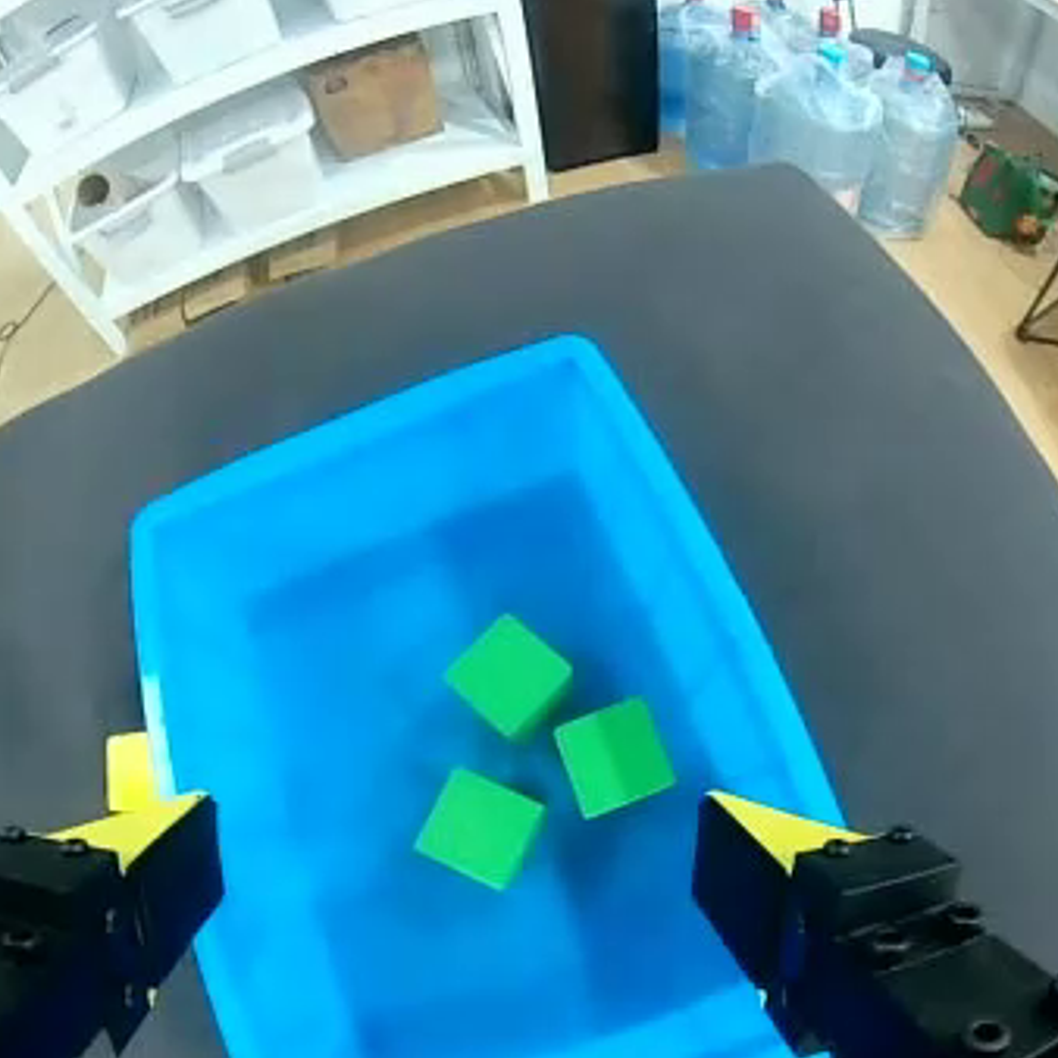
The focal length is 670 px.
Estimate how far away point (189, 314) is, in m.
1.43
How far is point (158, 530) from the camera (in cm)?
20.8
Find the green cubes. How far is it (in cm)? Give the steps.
Position in the image: (508, 680)
Opposite edges: (476, 642), (549, 715)
Span in pixels = sqrt((549 - 476)^2 + (715 - 642)^2) = 103 px
Real span: about 3.2 cm
Distance from the camera = focal length * real span / span in pixels = 670 * 3.2 / 103 = 20.8 cm
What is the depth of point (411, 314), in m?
0.33
